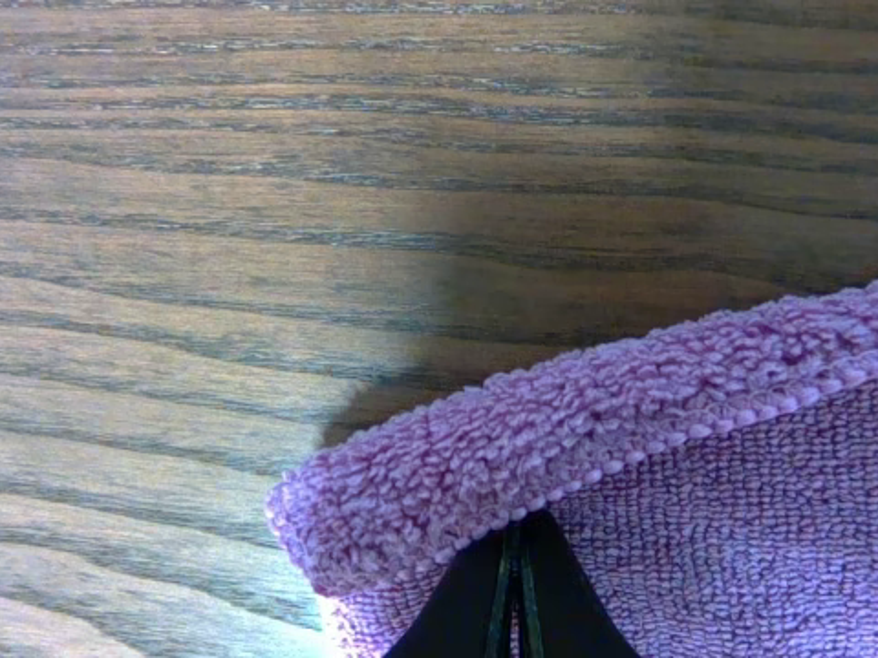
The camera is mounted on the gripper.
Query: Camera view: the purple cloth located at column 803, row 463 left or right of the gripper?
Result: right
